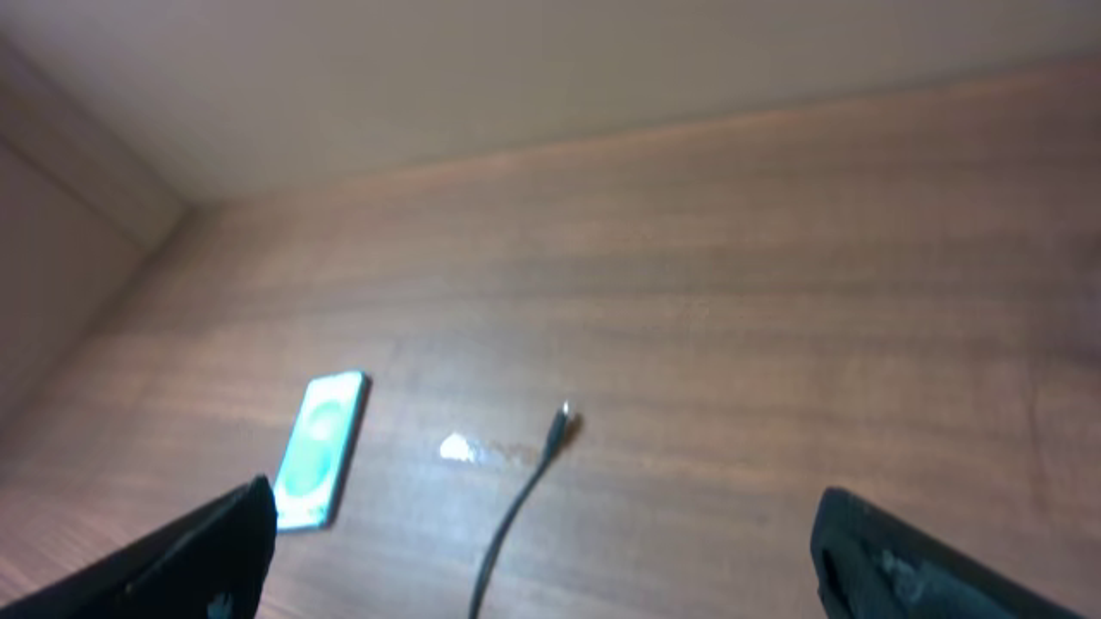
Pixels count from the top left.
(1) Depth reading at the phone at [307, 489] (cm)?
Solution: ~47 cm.
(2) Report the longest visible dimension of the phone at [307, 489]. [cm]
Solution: ~14 cm.
